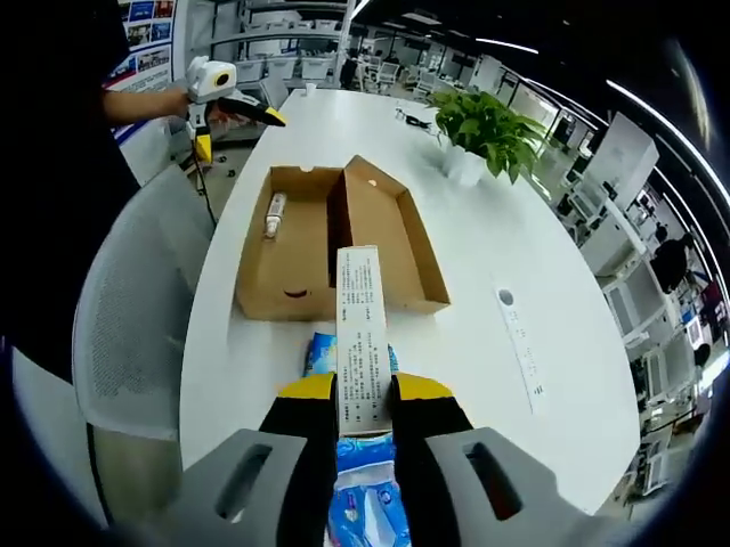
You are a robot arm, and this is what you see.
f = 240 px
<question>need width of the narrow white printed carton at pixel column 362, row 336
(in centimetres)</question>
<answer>3 centimetres.</answer>
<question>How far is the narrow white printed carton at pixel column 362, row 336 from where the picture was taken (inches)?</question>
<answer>5 inches.</answer>
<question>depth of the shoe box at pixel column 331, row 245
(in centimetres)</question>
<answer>45 centimetres.</answer>
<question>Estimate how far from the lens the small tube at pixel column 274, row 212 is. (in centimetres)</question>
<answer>43 centimetres.</answer>
